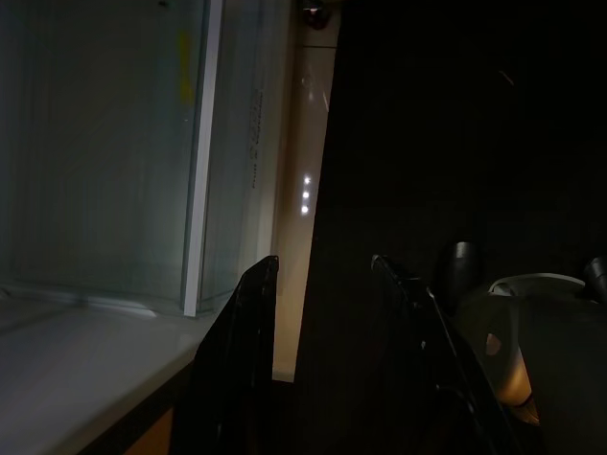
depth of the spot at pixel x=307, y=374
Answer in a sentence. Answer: The distance between the lens and the spot at pixel x=307, y=374 is 67.4 cm.
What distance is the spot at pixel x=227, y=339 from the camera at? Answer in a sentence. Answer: Relative to the camera, the spot at pixel x=227, y=339 sits at a depth of 7.4 cm.
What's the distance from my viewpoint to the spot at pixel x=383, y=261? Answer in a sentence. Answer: The spot at pixel x=383, y=261 is at a depth of 10.7 cm.
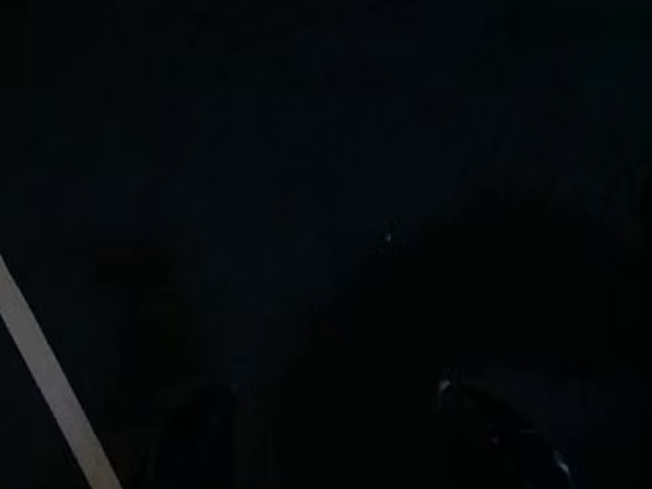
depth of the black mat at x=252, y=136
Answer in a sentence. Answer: The distance between the lens and the black mat at x=252, y=136 is 65.3 cm.
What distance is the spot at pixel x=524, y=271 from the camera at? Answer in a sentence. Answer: Relative to the camera, the spot at pixel x=524, y=271 sits at a depth of 63.0 cm.
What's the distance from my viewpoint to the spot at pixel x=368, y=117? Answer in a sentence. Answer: The spot at pixel x=368, y=117 is at a depth of 63.8 cm.
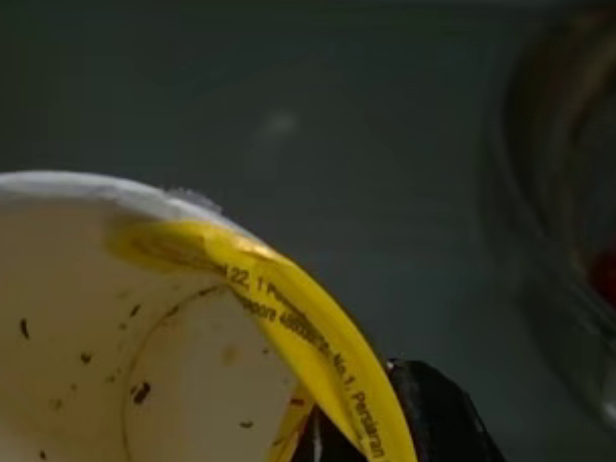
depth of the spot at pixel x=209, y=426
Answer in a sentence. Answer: The distance between the lens and the spot at pixel x=209, y=426 is 15.5 cm.
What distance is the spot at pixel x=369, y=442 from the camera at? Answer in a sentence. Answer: Relative to the camera, the spot at pixel x=369, y=442 sits at a depth of 7.5 cm.
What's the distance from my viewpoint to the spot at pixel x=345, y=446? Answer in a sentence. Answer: The spot at pixel x=345, y=446 is at a depth of 7.8 cm.
